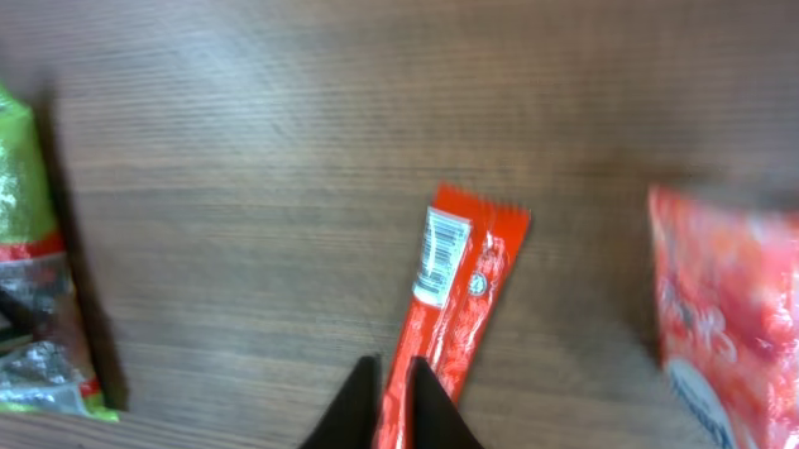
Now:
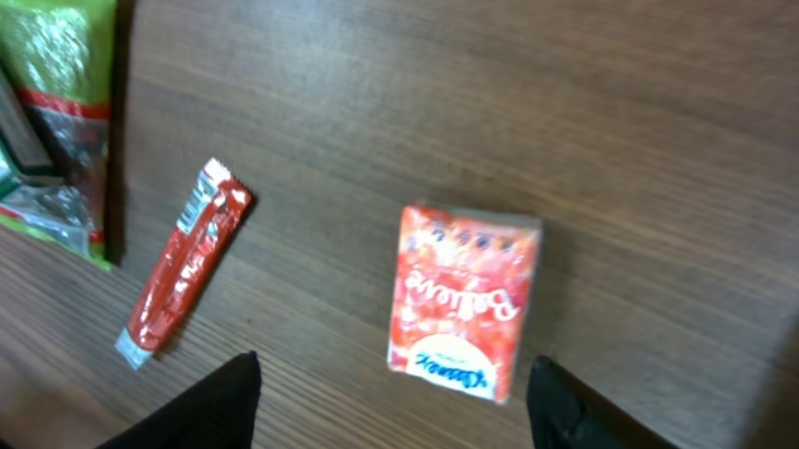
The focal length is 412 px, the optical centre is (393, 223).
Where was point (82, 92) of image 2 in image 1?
[22, 229]
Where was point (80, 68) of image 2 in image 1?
[12, 204]
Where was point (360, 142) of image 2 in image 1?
[367, 179]
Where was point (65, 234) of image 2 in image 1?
[51, 398]
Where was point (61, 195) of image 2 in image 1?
[32, 355]
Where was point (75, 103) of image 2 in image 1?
[15, 244]
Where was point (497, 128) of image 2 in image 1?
[522, 112]
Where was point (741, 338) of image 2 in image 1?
out of view
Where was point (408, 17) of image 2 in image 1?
[378, 21]
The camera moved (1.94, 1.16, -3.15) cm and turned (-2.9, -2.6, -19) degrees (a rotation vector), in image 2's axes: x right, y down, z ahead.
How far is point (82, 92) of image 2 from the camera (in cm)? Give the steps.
In image 1: (22, 229)
Lens distortion: small
Corrected for the turn = (22, 229) rotated by (2.9, 2.6, 19) degrees = (72, 94)
Parallax in x = 72 - 82 = -10 px
Pixels from centre = 72 - 393 = -321 px
Depth = (focal length · move right - pixels from centre · move ahead) / parallax = (412 · 1.94 - (-321) · (-3.15)) / (-10) = (799.28 - 1011.15) / (-10) = -211.87 / (-10) = 21.2 cm
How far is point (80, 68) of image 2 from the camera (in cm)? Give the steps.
In image 1: (12, 204)
Lens distortion: small
Corrected for the turn = (12, 204) rotated by (2.9, 2.6, 19) degrees = (70, 68)
Parallax in x = 70 - 80 = -10 px
Pixels from centre = 70 - 393 = -323 px
Depth = (focal length · move right - pixels from centre · move ahead) / parallax = (412 · 1.94 - (-323) · (-3.15)) / (-10) = (799.28 - 1017.45) / (-10) = -218.17 / (-10) = 21.8 cm
